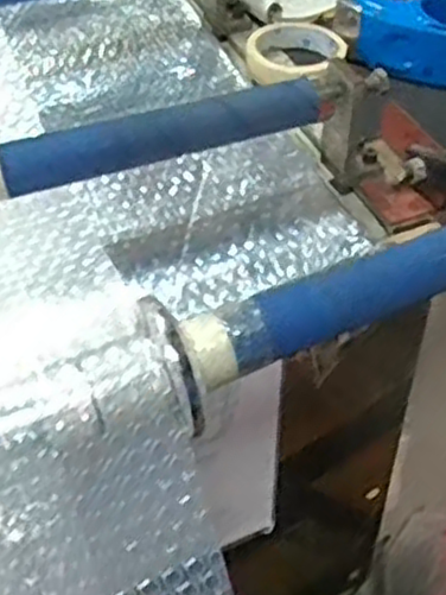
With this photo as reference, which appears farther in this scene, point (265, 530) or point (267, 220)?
point (265, 530)

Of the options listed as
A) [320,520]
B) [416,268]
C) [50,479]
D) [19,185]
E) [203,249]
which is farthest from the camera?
[320,520]

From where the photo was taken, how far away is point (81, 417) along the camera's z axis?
41.9cm

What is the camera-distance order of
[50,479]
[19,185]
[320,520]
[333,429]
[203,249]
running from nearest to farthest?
[50,479] < [19,185] < [203,249] < [333,429] < [320,520]

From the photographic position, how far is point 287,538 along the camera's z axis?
88.0 cm

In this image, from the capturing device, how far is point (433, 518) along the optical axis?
101.4 cm

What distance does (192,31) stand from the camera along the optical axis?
2.627 feet

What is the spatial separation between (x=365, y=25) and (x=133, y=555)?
0.536 meters

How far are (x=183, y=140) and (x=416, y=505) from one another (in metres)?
0.613

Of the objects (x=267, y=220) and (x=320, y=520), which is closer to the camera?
(x=267, y=220)

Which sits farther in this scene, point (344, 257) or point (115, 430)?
point (344, 257)

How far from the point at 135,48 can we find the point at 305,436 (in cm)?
39.8

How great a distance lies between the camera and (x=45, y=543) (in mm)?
415

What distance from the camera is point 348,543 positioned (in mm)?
953

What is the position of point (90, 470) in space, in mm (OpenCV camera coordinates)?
(-62, 82, 422)

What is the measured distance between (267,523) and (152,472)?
421 mm

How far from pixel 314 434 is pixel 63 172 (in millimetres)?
354

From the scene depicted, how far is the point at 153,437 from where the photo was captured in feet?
1.412

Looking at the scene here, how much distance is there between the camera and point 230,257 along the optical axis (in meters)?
0.603

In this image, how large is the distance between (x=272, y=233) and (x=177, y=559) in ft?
0.857

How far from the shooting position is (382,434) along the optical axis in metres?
0.832

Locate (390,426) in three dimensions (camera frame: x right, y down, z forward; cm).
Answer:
(16.7, 12.7, 82.8)

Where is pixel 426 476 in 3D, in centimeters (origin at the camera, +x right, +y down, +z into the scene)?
(24.0, 20.9, 98.5)
